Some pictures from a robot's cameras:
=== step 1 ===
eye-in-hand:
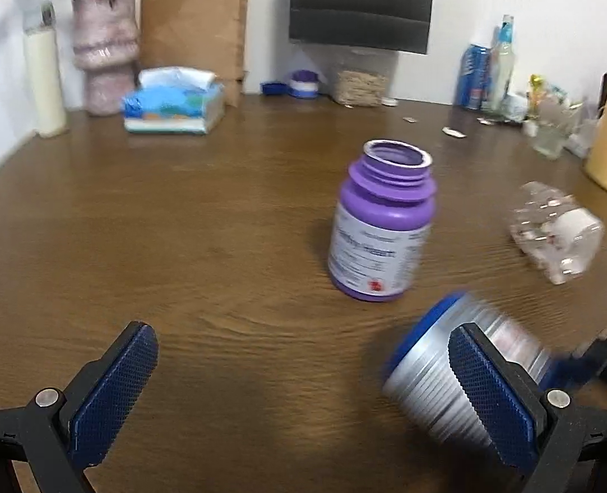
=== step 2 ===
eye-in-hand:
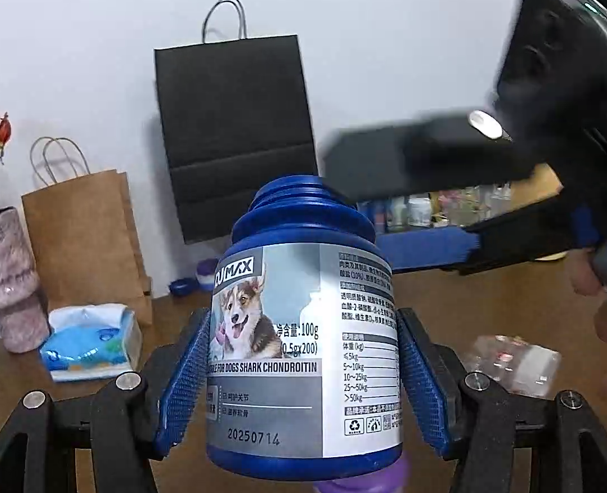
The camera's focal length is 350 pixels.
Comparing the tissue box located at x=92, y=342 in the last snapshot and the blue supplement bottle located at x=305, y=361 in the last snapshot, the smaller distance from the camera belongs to the blue supplement bottle.
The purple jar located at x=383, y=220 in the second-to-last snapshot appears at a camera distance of 7.9 inches.
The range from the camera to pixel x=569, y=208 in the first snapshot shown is 9.8 inches.
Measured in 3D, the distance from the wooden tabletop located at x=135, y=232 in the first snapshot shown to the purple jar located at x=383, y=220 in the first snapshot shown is 8.4 inches.
